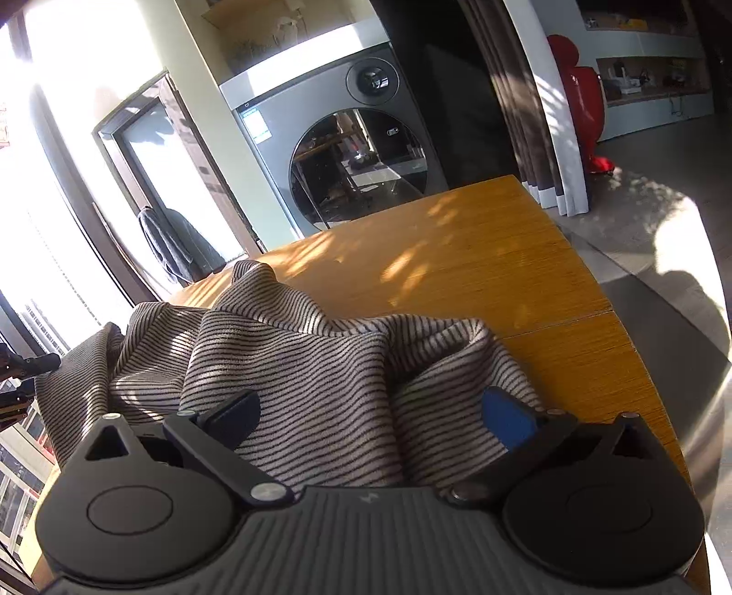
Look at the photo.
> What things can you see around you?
Striped cloth, wooden table, washing machine, curtain, red chair
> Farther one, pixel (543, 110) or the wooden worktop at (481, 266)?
pixel (543, 110)
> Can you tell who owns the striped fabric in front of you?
No, I can't tell who owns it.
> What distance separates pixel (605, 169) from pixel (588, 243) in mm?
650
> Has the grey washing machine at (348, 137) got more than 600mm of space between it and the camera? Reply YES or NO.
YES.
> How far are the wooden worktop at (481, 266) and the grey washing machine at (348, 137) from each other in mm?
1071
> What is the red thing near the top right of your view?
It looks like a red chair.
